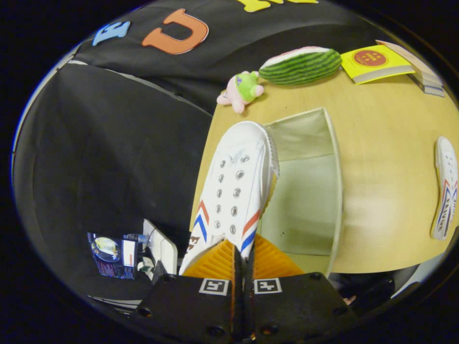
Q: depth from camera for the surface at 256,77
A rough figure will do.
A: The camera is 468 millimetres from the surface at 256,77.
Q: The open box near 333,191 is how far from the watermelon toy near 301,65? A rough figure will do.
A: Around 410 millimetres.
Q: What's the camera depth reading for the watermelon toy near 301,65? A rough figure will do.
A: Roughly 306 millimetres from the viewpoint.
